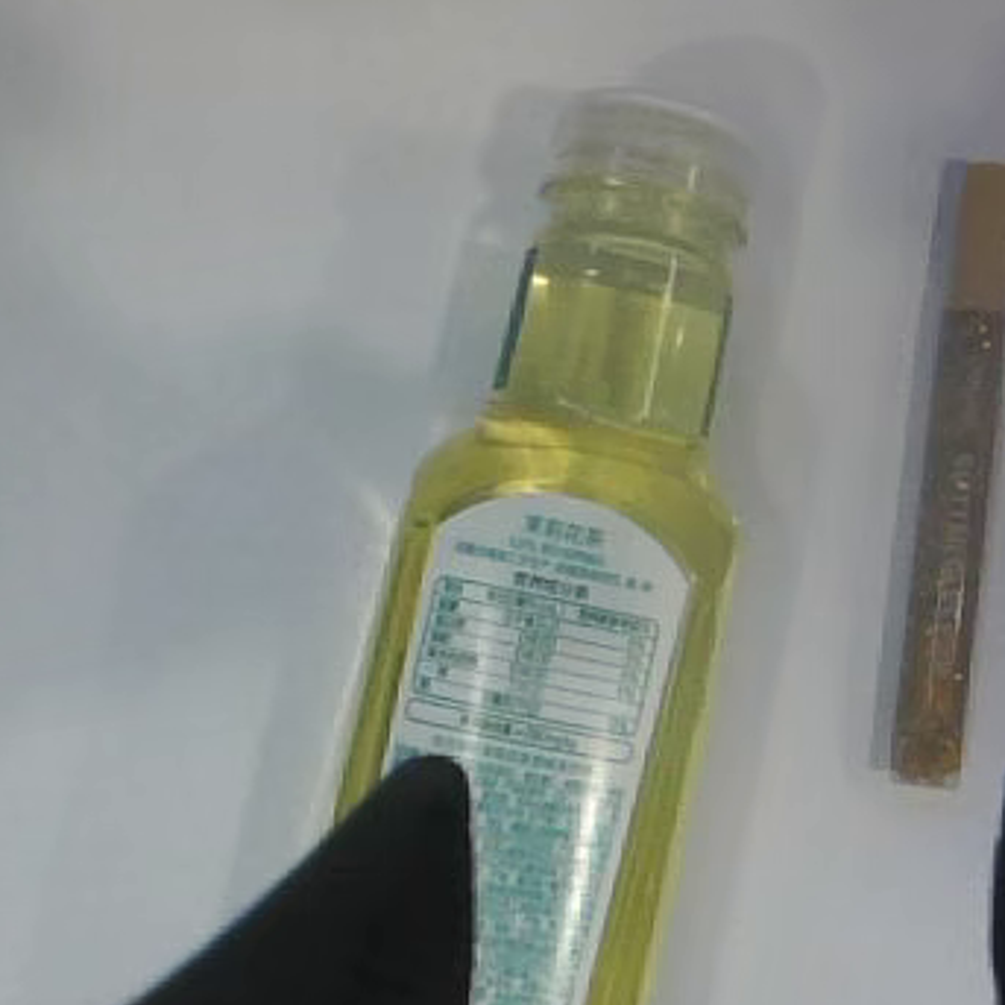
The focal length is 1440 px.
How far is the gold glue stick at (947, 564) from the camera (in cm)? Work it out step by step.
Real span ≈ 12.9 cm
Opposite edges: (925, 784), (989, 166)
Span in the image = √((989 − 925)² + (784 − 166)²) = 621 px
Depth = focal length × real span ÷ span in the image = 1440 × 12.9 ÷ 621 = 29.9 cm
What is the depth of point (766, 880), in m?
0.30
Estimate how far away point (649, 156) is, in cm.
26.3
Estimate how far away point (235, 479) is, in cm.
29.6
